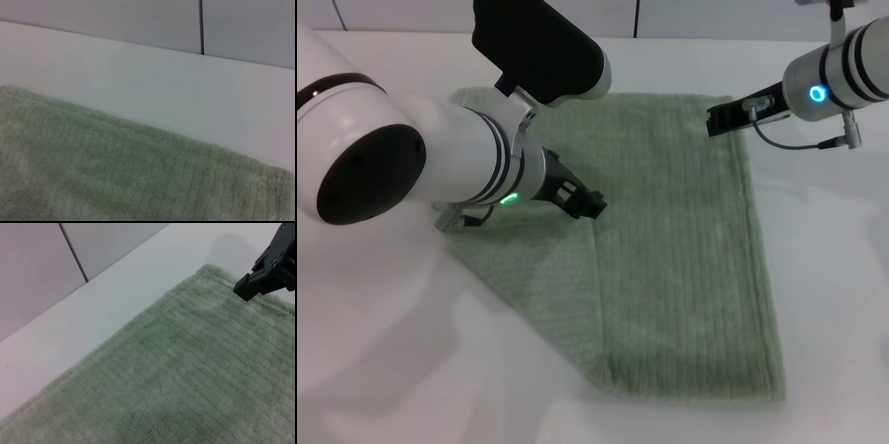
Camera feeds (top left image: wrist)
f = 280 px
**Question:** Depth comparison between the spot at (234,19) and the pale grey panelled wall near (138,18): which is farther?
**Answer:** The pale grey panelled wall near (138,18) is the more distant one.

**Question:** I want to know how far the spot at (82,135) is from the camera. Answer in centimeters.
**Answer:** Its depth is about 28.5 centimeters.

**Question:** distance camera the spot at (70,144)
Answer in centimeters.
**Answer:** Roughly 28.1 centimeters from the viewpoint.

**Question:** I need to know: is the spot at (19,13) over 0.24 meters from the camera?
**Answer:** yes

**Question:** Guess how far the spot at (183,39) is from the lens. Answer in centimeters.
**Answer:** About 32.7 centimeters.

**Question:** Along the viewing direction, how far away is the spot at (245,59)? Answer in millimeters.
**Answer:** Maybe 314 millimeters.

